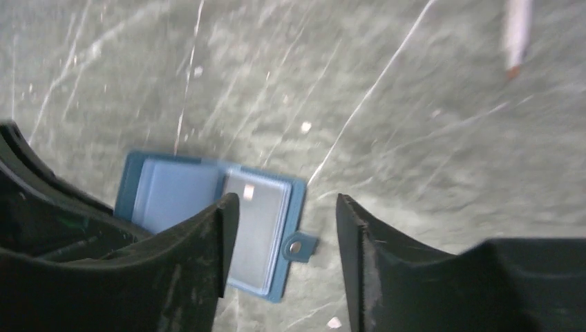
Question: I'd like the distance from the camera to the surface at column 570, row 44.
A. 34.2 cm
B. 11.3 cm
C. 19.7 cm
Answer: C.

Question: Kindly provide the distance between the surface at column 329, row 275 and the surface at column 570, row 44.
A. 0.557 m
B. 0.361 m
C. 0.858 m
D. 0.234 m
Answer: D.

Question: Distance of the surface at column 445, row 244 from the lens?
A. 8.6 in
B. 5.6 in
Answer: A.

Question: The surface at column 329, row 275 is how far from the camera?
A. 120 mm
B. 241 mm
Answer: B.

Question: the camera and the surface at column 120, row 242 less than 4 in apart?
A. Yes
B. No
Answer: B.

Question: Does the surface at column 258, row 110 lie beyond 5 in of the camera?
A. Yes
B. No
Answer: A.

